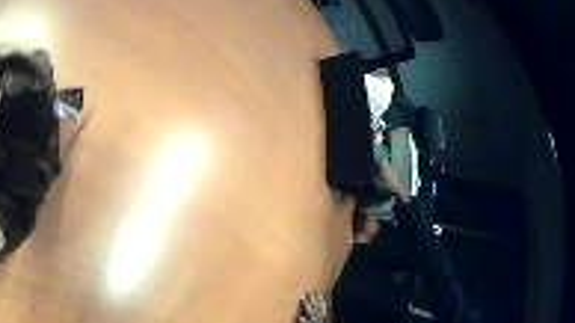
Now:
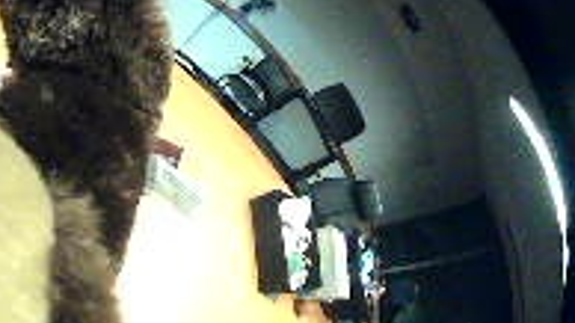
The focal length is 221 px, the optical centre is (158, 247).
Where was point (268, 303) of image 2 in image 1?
[332, 202]
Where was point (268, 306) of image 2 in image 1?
[331, 207]
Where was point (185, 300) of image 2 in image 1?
[236, 153]
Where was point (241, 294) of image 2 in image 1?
[308, 176]
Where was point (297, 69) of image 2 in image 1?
out of view
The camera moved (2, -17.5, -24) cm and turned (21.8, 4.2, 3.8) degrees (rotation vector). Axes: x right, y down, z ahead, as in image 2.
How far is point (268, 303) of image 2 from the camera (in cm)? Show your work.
Same point in image 1: (332, 202)
Lens distortion: too large to triangulate
Depth ≈ 82.5 cm
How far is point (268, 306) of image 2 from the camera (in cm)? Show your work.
Same point in image 1: (331, 207)
Lens distortion: too large to triangulate
Depth ≈ 82.5 cm
